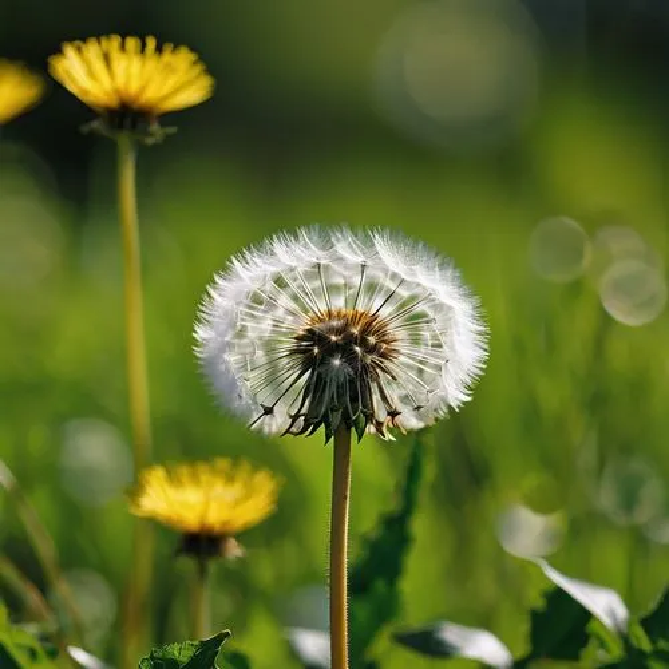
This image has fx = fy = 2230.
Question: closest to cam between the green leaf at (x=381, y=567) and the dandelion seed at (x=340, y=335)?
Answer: The dandelion seed is in front.

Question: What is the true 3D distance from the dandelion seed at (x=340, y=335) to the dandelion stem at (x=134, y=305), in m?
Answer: Around 0.10 m.

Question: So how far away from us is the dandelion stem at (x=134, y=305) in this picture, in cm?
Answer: I'd estimate 49 cm.

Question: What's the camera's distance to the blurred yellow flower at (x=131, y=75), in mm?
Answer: It's roughly 450 mm from the lens.

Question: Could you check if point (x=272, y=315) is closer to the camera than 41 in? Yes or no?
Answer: Yes.

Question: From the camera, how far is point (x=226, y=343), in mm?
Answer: About 415 mm from the camera.

